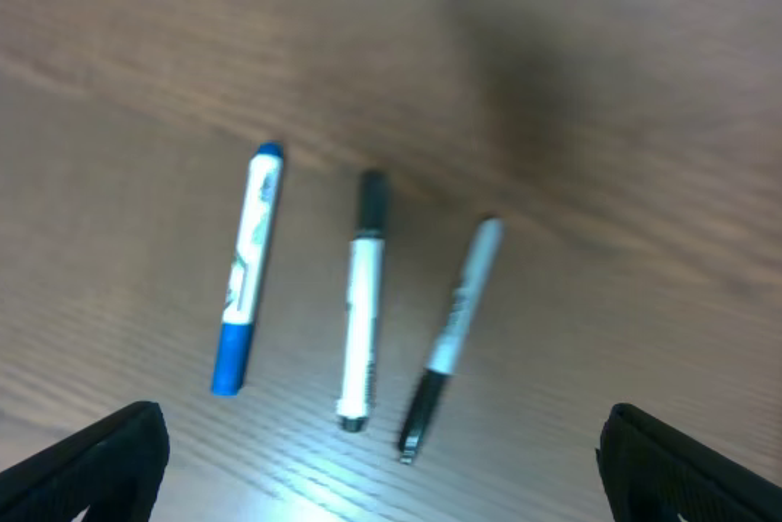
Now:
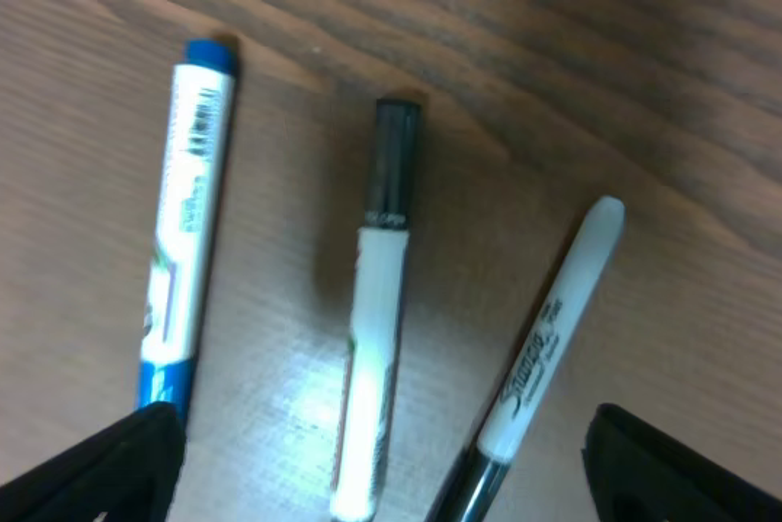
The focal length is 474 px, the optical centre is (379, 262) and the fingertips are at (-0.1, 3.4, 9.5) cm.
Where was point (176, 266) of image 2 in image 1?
[247, 266]
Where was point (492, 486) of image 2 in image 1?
[438, 390]
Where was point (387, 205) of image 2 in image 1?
[369, 225]
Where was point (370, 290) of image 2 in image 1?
[361, 273]
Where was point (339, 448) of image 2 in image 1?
[344, 371]
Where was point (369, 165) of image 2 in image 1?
[357, 205]
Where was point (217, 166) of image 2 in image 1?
[272, 211]
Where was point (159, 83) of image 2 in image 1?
[236, 173]
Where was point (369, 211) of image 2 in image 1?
[359, 230]
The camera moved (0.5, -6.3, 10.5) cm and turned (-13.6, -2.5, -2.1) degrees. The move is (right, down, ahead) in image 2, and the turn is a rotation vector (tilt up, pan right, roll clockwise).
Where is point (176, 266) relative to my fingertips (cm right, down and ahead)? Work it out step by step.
Match in image 1: (247, 266)
Lens distortion: small
Corrected for the turn = (247, 266) rotated by (13.6, 2.5, 2.1) degrees = (268, 148)
Shift in y = 148 - 266 = -118 px
Pixels from centre = 148 - 262 = -114 px
Depth = (focal length * move down - pixels from centre * move ahead) / shift = (474 * (-6.3) - (-114) * 10.5) / (-118) = (-2986.2 - (-1197)) / (-118) = -1789.2 / (-118) = 15.2 cm
Right of the camera = (x - centre x) * depth / focal length = (176 - 379) * 15.2 / 474 = -6.5 cm
Down from the camera = (y - centre y) * depth / focal length = (266 - 262) * 15.2 / 474 = 0.1 cm
From the fingertips = (right, down, depth) - fingertips = (-6.5, 0.1, 15.2) - (-0.1, 3.4, 9.5) = (-6.4, -3.3, 5.7) cm
Between the fingers? no
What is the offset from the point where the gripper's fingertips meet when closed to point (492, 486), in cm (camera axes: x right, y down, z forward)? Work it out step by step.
Match in image 1: (438, 390)
Lens distortion: small
Corrected for the turn = (438, 390) rotated by (13.6, 2.5, 2.1) degrees = (454, 277)
Shift in y = 277 - 486 = -209 px
Pixels from centre = 277 - 262 = 15 px
Depth = (focal length * move down - pixels from centre * move ahead) / shift = (474 * (-6.3) - 15 * 10.5) / (-209) = (-2986.2 - 157.5) / (-209) = -3143.7 / (-209) = 15.0 cm
Right of the camera = (x - centre x) * depth / focal length = (492 - 379) * 15.0 / 474 = 3.6 cm
Down from the camera = (y - centre y) * depth / focal length = (486 - 262) * 15.0 / 474 = 7.1 cm
From the fingertips = (right, down, depth) - fingertips = (3.6, 7.1, 15.0) - (-0.1, 3.4, 9.5) = (3.7, 3.7, 5.5) cm
Between the fingers? no
